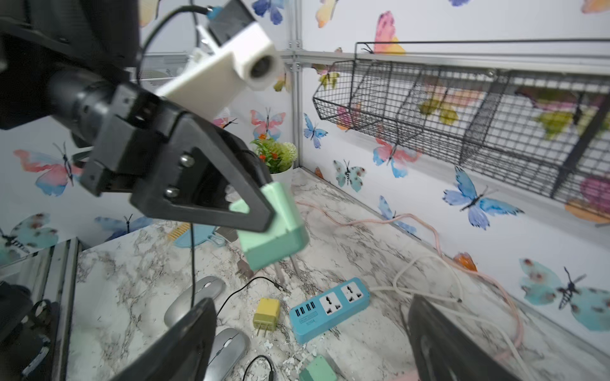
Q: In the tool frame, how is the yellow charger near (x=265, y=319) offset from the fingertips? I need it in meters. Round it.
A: Left 0.08 meters; down 0.28 meters; forward 0.18 meters.
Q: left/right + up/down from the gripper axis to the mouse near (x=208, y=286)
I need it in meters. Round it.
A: Left 0.20 meters; down 0.28 meters.
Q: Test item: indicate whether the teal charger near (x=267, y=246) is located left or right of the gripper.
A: Left.
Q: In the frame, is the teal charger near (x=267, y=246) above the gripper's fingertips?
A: Yes.
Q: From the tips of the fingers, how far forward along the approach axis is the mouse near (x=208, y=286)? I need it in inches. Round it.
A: 10 inches.
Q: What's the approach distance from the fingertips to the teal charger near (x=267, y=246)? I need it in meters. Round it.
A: 0.04 meters.
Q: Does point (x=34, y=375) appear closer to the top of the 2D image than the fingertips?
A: No.
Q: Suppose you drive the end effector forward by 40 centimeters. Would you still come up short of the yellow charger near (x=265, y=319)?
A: No.
